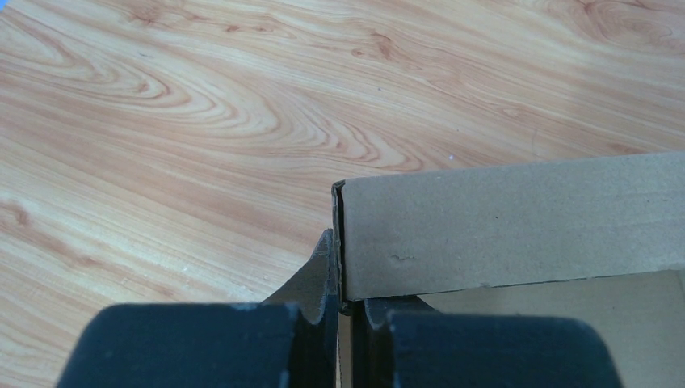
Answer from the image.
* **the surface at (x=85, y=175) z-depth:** 231 millimeters.
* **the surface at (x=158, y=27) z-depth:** 262 millimeters.
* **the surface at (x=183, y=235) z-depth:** 219 millimeters.
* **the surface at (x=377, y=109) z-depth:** 241 millimeters.
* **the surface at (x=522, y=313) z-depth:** 203 millimeters.
